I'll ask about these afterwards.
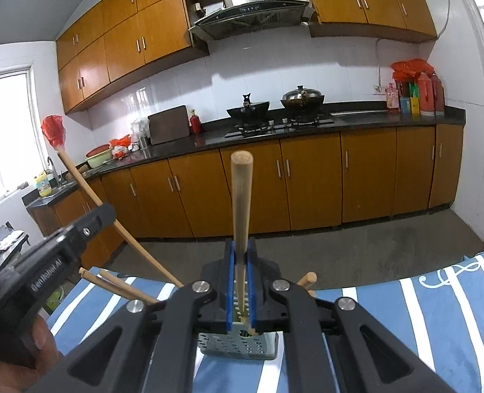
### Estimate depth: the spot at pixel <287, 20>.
3.9 ft

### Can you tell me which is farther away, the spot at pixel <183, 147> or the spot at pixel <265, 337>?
the spot at pixel <183, 147>

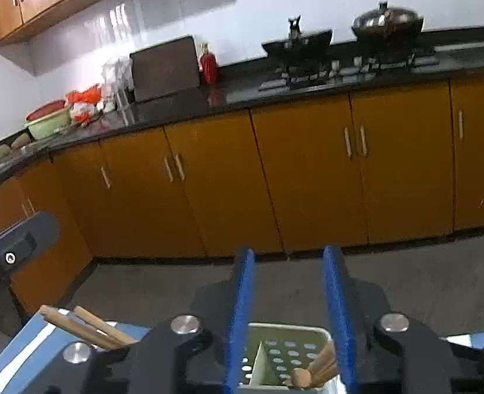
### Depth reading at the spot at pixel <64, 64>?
7.0 ft

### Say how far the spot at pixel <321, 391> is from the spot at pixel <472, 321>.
3.6 ft

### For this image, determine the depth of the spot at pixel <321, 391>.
0.8 ft

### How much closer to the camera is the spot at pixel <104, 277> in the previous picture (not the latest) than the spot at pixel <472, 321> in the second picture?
2.8 ft

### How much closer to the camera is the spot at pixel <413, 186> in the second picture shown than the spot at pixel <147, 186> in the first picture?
0.7 ft

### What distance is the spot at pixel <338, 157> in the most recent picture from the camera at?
4.4 ft

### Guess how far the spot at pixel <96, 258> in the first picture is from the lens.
4.7 ft

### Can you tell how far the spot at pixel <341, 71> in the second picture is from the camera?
4.4 ft

